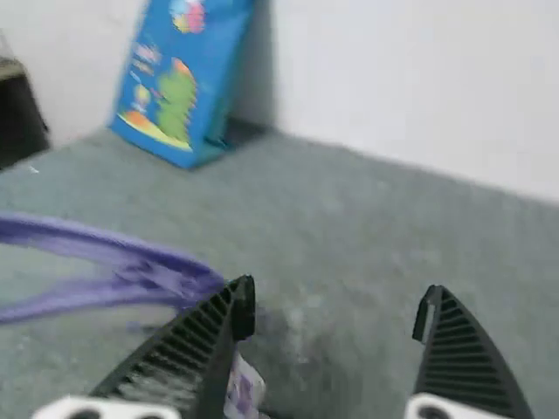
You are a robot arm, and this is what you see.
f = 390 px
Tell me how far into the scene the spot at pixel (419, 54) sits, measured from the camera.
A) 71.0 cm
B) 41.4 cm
B)
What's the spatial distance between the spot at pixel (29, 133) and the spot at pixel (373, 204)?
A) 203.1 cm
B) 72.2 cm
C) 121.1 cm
C)
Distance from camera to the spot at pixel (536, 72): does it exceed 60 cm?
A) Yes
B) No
B)
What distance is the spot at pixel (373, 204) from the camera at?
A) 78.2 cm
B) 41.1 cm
B)
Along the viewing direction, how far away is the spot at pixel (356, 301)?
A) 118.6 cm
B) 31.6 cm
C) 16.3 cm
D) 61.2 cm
B)
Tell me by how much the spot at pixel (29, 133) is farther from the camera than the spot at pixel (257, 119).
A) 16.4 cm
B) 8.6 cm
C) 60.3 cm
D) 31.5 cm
C)
